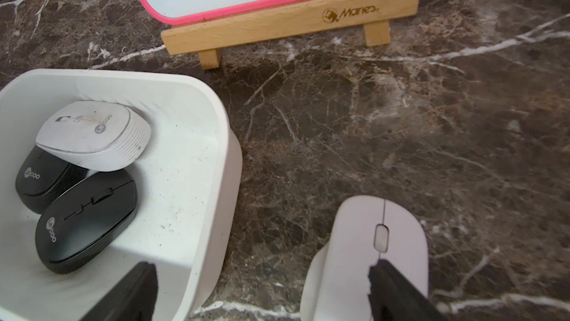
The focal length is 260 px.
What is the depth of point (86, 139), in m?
0.219
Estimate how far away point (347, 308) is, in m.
0.147
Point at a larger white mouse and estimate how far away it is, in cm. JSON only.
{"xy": [375, 231], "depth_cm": 16.1}
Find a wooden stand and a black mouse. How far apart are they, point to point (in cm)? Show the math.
Wooden stand: pixel (370, 6), depth ≈ 17.6 cm
Black mouse: pixel (87, 217), depth ≈ 21.3 cm
Difference in the image plane ≈ 26.1 cm
Depth difference = 21.3 - 17.6 = 3.7 cm
Total distance = √(difference in the image plane² + depth difference²) = √(26.1² + 3.7²) = 26.4 cm
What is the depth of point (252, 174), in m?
0.219
